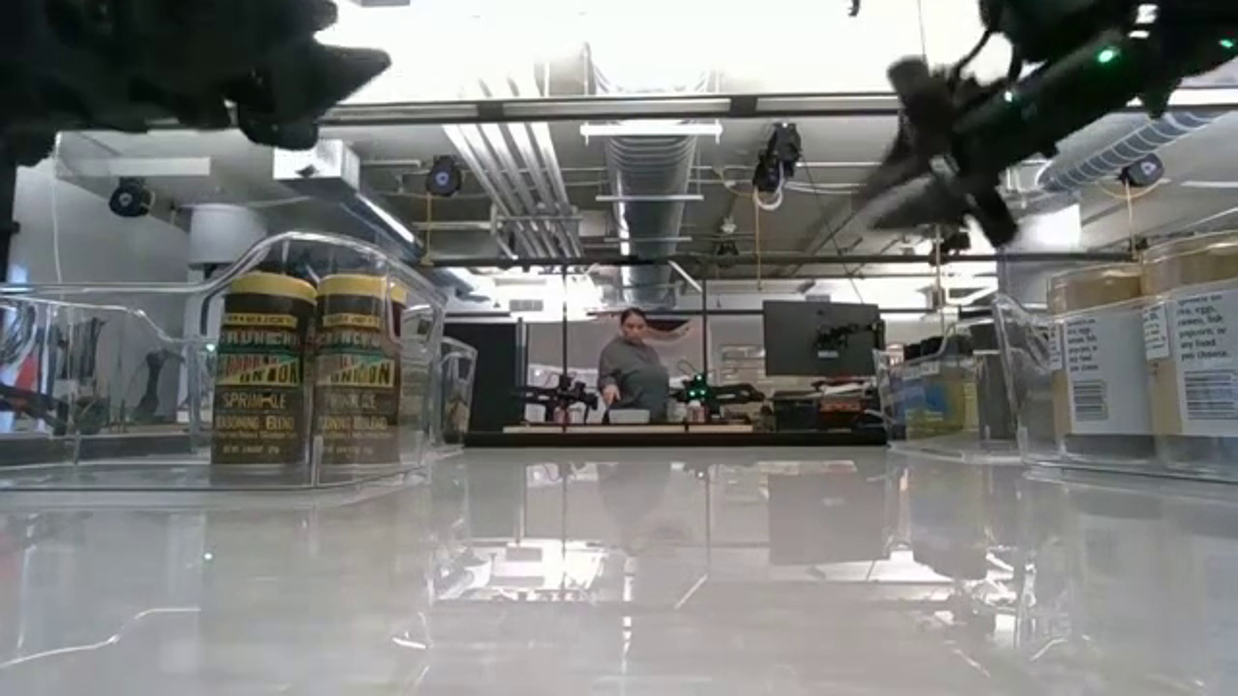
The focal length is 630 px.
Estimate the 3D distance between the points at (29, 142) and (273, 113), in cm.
15.3
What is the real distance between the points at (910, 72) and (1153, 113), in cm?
16.9
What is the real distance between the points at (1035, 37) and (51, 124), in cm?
62.3
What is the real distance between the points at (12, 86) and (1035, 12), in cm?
62.7
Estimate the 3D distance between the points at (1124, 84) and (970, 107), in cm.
9.7
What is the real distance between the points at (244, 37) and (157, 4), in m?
0.034
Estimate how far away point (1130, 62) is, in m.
0.432
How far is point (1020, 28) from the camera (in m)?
0.478
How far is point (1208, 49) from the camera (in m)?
0.427
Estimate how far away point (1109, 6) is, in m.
0.454
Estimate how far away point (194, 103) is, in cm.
32.0
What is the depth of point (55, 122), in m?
0.311
